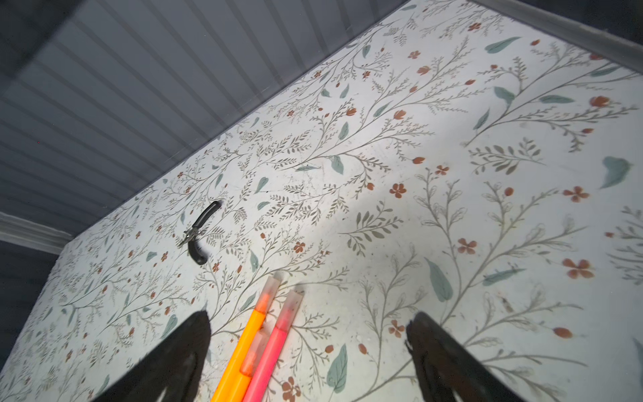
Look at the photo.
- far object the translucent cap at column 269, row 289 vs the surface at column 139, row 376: The translucent cap at column 269, row 289
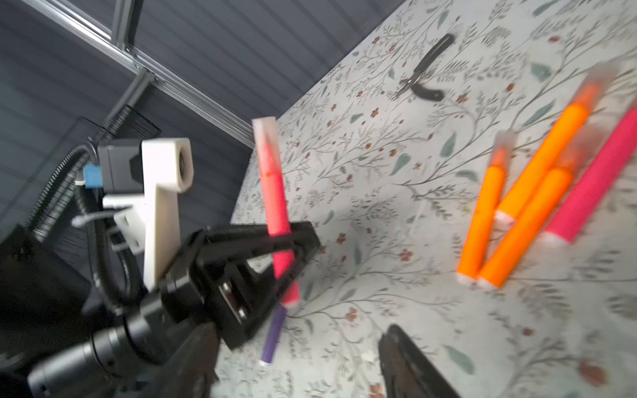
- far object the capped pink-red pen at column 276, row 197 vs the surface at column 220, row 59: The surface at column 220, row 59
